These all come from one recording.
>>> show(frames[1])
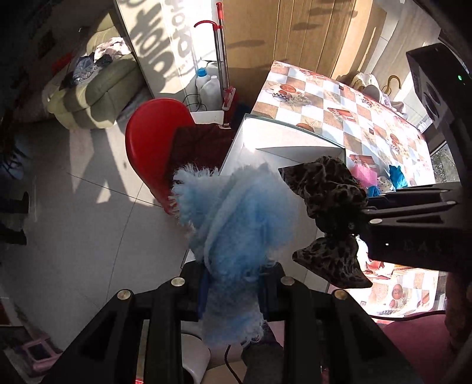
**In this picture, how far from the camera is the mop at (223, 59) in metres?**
About 0.694 metres.

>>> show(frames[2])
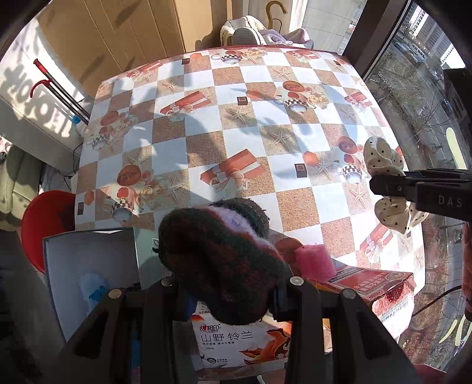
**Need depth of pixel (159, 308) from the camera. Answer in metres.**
About 0.058 metres.

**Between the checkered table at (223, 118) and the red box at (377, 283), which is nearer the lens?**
The red box.

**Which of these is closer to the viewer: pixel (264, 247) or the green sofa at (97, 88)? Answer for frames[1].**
Pixel (264, 247).

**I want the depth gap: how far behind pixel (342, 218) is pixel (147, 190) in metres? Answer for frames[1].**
About 0.878 metres.

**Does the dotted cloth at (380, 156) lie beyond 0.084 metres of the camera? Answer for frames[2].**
Yes.

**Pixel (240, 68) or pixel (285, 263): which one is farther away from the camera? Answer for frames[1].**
Pixel (240, 68).

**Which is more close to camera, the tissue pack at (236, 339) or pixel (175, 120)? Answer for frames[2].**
The tissue pack at (236, 339).

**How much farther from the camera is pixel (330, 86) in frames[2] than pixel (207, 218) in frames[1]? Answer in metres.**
0.253 metres.

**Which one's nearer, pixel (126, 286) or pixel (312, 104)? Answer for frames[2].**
Pixel (126, 286).

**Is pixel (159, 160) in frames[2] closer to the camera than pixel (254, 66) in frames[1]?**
Yes.

